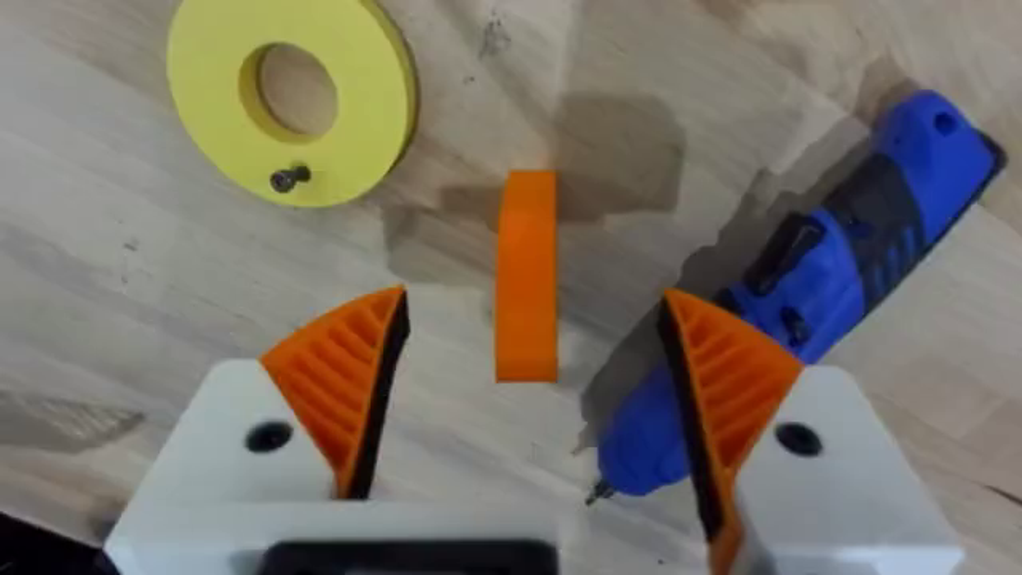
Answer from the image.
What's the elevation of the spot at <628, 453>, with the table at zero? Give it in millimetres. Measured up from the table, the spot at <628, 453> is at 39 mm.
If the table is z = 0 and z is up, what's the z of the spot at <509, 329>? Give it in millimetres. The spot at <509, 329> is 79 mm above the table.
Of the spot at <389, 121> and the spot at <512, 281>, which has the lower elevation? Of the spot at <389, 121> and the spot at <512, 281>, the spot at <389, 121> is lower.
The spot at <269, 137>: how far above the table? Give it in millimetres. Relative to the table, the height of the spot at <269, 137> is 15 mm.
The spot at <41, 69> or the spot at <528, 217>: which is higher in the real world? The one that's higher is the spot at <528, 217>.
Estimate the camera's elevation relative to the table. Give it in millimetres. The lens's height over the table is 233 mm.
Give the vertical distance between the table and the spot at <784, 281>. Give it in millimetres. The spot at <784, 281> is 34 mm above the table.
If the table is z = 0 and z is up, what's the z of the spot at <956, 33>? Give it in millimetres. The spot at <956, 33> is 0 mm above the table.
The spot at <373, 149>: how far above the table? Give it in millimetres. The spot at <373, 149> is 16 mm above the table.
